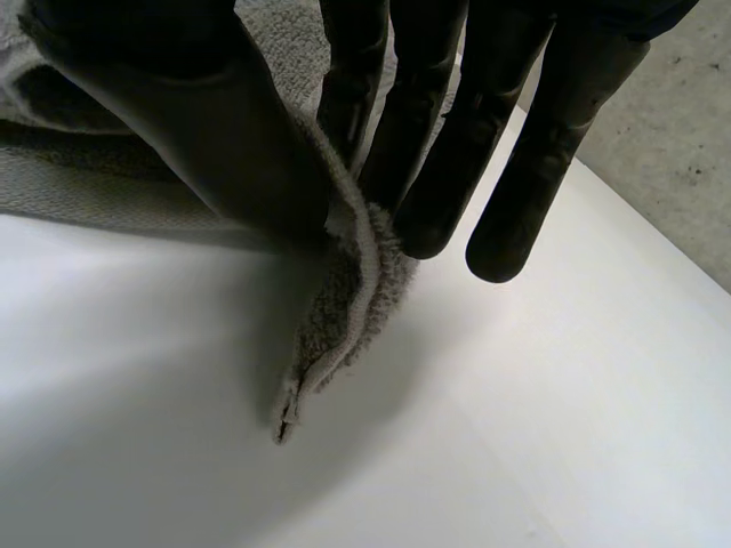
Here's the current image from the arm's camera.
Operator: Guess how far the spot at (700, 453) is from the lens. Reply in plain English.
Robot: The distance from the camera to the spot at (700, 453) is 30.9 centimetres.
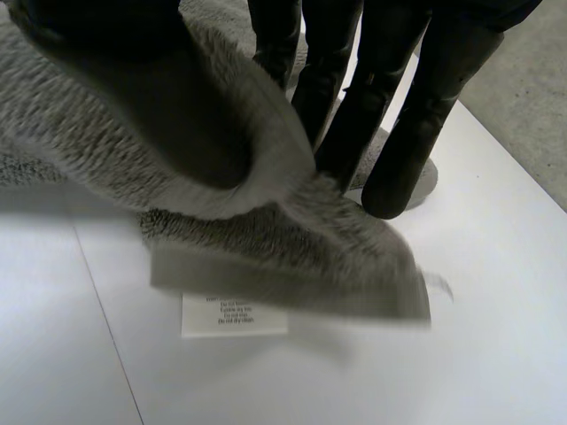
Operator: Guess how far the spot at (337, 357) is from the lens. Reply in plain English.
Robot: The distance from the camera to the spot at (337, 357) is 22.3 centimetres.
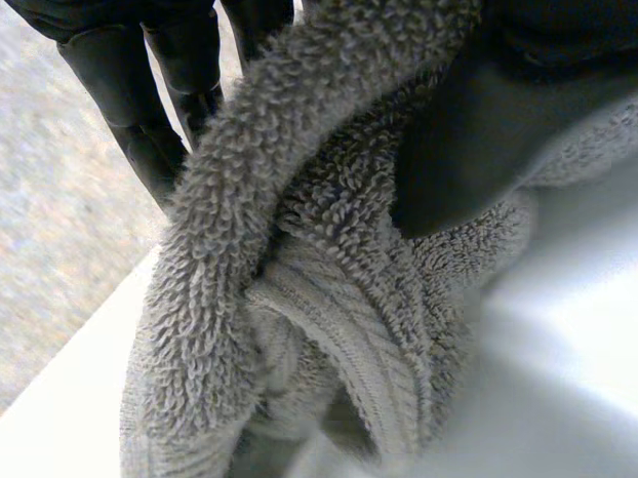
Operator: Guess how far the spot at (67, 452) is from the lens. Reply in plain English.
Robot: The distance from the camera to the spot at (67, 452) is 33.2 centimetres.
